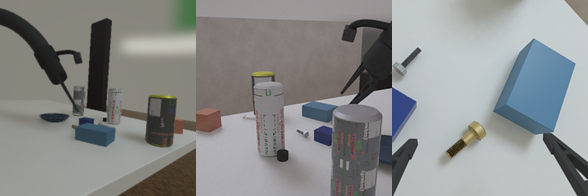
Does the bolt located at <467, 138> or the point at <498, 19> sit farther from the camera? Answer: The point at <498, 19>
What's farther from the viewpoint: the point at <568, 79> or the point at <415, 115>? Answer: The point at <568, 79>
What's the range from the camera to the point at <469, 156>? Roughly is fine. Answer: Approximately 204 millimetres
